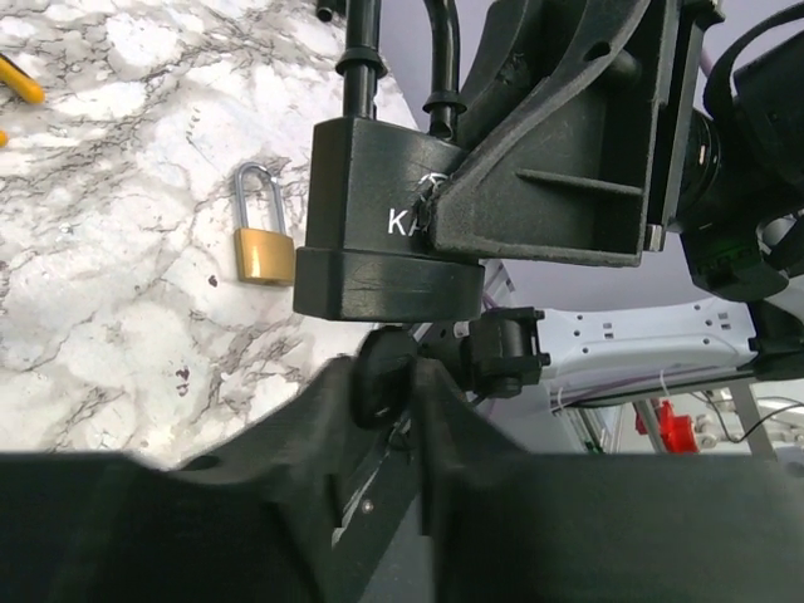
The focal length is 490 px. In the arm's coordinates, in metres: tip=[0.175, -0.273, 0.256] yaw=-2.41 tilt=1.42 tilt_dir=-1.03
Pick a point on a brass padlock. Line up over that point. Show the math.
Brass padlock: at (264, 251)
Going straight down, the gripper lands at: (78, 455)
Error right in the image ≈ 0.092 m
Error up in the image ≈ 0.180 m
Image right, in the arm's axes = (cos(yaw), sin(yaw)) = (cos(-2.41), sin(-2.41)) = (-0.744, -0.668)
Image up, in the arm's axes = (-sin(yaw), cos(yaw)) = (0.668, -0.744)
Move = error right × image right + error up × image up = 0.092 × (-0.744, -0.668) + 0.180 × (0.668, -0.744) = (0.052, -0.195) m
New position = tip + move = (0.175, -0.273) + (0.052, -0.195) = (0.227, -0.468) m
Distance to move = √(0.052² + (-0.195)²) = 0.202 m
Lined up already (within 0.02 m)? 0.202 ≥ 0.02, so no
